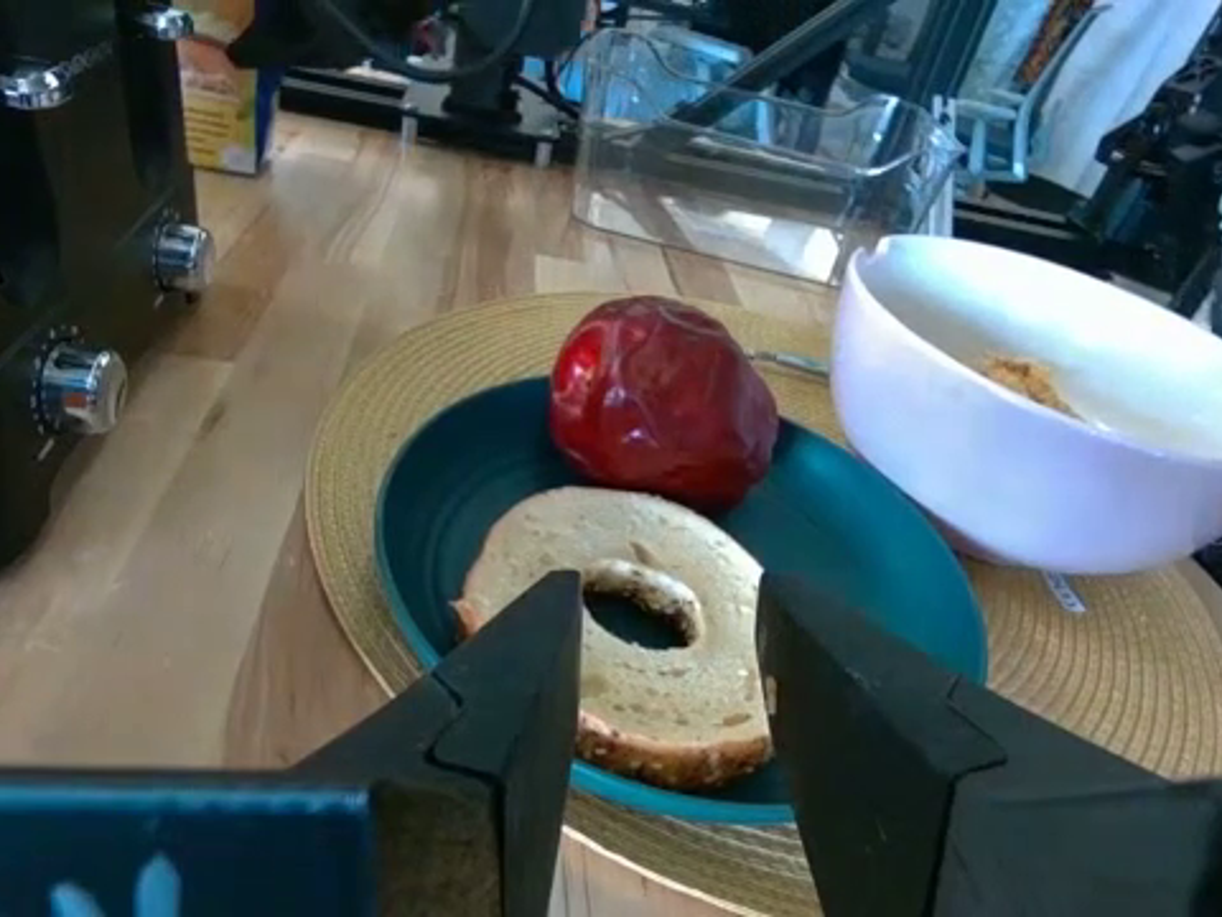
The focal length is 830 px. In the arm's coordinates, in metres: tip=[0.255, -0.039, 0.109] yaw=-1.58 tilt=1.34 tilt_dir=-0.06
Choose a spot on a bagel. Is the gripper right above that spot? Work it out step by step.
Bagel: pixel (670, 701)
Spot straight below the gripper: below the picture
Offset right in the picture ~ 0.026 m
Offset up in the picture ~ 0.069 m
Picture right, in the arm's axes = (cos(yaw), sin(yaw)) = (cos(-1.58), sin(-1.58)) = (-0.009, -1.000)
Picture up, in the arm's axes = (-sin(yaw), cos(yaw)) = (1.000, -0.009)
Move = offset right * picture right + offset up * picture up = 0.026 * (-0.009, -1.000) + 0.069 * (1.000, -0.009) = (0.069, -0.027) m
New position = tip + move = (0.255, -0.039) + (0.069, -0.027) = (0.324, -0.066) m
Distance to move = sqrt(0.069**2 + (-0.027)**2) = 0.074 m
Lined up (within 0.02 m)? 0.074 >= 0.02, so no
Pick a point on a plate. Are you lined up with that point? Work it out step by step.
Plate: pixel (831, 526)
Spot straight below the gripper: below the picture
Offset right in the picture ~ 0.100 m
Offset up in the picture ~ 0.176 m
Picture right, in the arm's axes = (cos(yaw), sin(yaw)) = (cos(-1.58), sin(-1.58)) = (-0.009, -1.000)
Picture up, in the arm's axes = (-sin(yaw), cos(yaw)) = (1.000, -0.009)
Move = offset right * picture right + offset up * picture up = 0.100 * (-0.009, -1.000) + 0.176 * (1.000, -0.009) = (0.175, -0.102) m
New position = tip + move = (0.255, -0.039) + (0.175, -0.102) = (0.430, -0.141) m
Distance to move = sqrt(0.175**2 + (-0.102)**2) = 0.203 m
Lined up (within 0.02 m)? 0.203 >= 0.02, so no
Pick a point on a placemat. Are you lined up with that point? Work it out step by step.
Placemat: pixel (1106, 650)
Spot straight below the gripper: below the picture
Offset right in the picture ~ 0.211 m
Offset up in the picture ~ 0.144 m
Picture right, in the arm's axes = (cos(yaw), sin(yaw)) = (cos(-1.58), sin(-1.58)) = (-0.009, -1.000)
Picture up, in the arm's axes = (-sin(yaw), cos(yaw)) = (1.000, -0.009)
Move = offset right * picture right + offset up * picture up = 0.211 * (-0.009, -1.000) + 0.144 * (1.000, -0.009) = (0.142, -0.212) m
New position = tip + move = (0.255, -0.039) + (0.142, -0.212) = (0.397, -0.251) m
Distance to move = sqrt(0.142**2 + (-0.212)**2) = 0.255 m
Lined up (within 0.02 m)? 0.255 >= 0.02, so no
